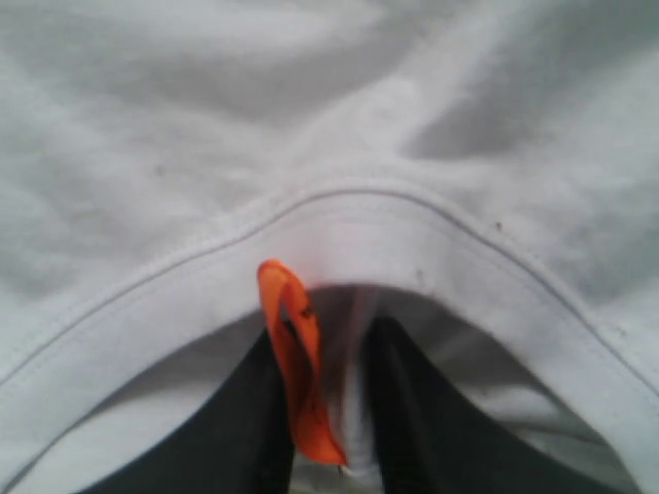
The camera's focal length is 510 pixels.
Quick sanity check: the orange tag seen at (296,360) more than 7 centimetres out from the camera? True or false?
true
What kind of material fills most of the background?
Most of the background is pale, whitish-grey fabric.
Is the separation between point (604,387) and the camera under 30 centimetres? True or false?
true
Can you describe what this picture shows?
A close-up of pale fabric with a curved, stitched edge, a bright orange looped strip, and blurry dark gripper fingers at the bottom.
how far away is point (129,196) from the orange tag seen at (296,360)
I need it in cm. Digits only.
5.1
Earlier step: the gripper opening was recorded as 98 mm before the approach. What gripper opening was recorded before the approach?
98 mm
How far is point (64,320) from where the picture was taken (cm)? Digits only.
11.4
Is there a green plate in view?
No, there is no green plate in view.
